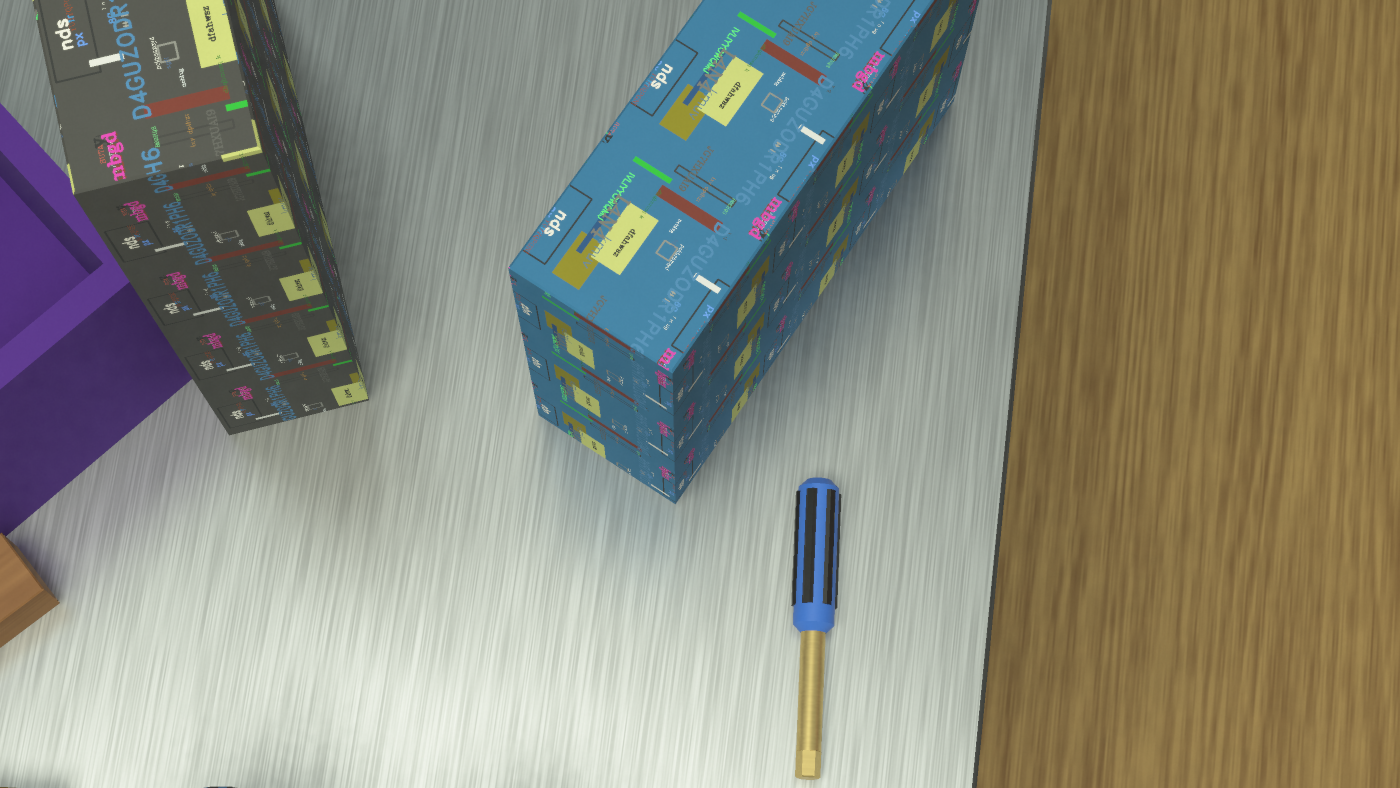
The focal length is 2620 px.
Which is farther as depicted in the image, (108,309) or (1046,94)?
(1046,94)

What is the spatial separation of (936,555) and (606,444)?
5.30 inches

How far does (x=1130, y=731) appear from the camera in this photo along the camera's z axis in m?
1.86

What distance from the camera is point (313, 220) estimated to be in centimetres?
95.2

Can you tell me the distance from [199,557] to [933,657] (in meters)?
0.28

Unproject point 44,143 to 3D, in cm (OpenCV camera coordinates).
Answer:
(-26.4, -10.1, 105.6)

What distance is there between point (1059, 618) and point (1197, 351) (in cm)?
22.9

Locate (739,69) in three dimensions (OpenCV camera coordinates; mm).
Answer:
(13, -108, 871)

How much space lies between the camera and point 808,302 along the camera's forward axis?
1.02 m

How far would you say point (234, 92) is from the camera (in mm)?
771

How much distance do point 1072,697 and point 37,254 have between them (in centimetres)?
102.2

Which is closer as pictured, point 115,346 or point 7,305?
point 115,346

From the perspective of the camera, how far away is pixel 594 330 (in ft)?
2.81

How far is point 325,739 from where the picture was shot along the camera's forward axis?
99.0cm

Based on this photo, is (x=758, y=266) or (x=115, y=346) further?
(x=115, y=346)

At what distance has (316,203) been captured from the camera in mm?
1003

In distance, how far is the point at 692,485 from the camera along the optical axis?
40.06 inches
